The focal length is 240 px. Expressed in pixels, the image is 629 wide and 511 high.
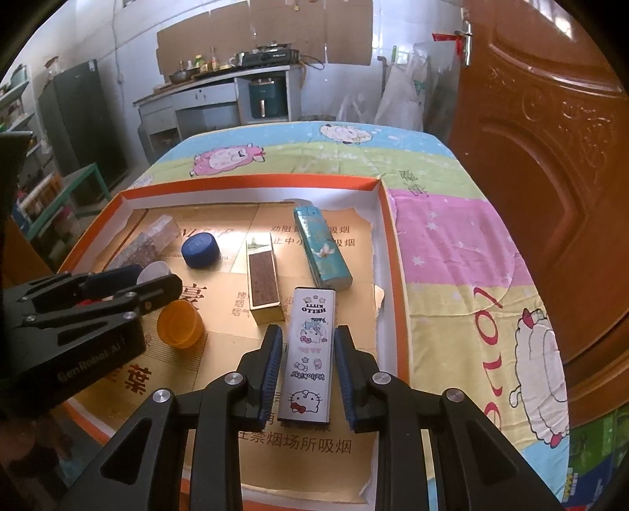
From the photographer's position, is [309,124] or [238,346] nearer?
[238,346]

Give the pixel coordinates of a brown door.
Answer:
(550, 137)

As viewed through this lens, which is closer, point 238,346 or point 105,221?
point 238,346

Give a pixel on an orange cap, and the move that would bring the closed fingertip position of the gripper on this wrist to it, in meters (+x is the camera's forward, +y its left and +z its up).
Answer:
(180, 322), offset (0.003, 0.081, 0.004)

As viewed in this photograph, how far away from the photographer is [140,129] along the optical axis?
1424mm

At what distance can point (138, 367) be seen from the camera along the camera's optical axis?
0.12m

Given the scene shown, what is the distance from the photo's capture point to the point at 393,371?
4.33 inches

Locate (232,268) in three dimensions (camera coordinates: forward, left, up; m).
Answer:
(0.173, 0.057, 0.001)

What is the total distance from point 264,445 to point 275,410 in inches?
0.83

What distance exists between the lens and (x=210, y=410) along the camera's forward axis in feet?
0.20

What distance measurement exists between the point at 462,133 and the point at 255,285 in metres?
0.86

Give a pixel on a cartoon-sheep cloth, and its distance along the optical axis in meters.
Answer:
[451,244], 0.187 meters

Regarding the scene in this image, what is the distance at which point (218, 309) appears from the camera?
0.15 m

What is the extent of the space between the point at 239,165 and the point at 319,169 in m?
0.11

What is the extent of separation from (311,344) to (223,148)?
1.181 feet

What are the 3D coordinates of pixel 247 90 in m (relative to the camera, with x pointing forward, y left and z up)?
(1.211, 0.402, 1.150)

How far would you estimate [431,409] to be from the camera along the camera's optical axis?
6.4 cm

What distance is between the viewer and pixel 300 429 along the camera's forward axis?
105 mm

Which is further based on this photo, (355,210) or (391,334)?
(355,210)

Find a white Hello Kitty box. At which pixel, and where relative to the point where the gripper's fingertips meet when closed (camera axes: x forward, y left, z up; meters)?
(310, 353), offset (-0.010, 0.001, -0.007)

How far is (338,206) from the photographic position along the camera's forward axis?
0.21 meters
